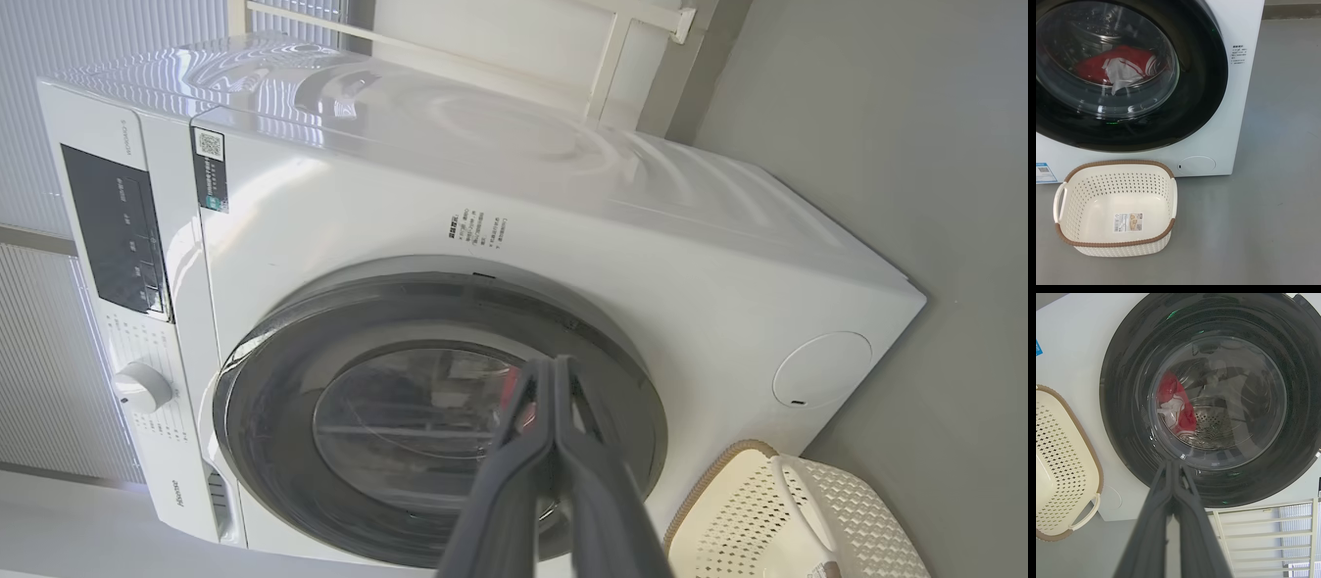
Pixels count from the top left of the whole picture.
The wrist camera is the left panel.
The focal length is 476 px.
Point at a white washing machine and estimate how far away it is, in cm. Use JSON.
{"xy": [598, 227], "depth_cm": 37.7}
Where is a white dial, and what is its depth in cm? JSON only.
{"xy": [142, 386], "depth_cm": 45.8}
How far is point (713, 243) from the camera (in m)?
0.39
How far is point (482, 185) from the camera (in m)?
0.36
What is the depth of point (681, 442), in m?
0.53
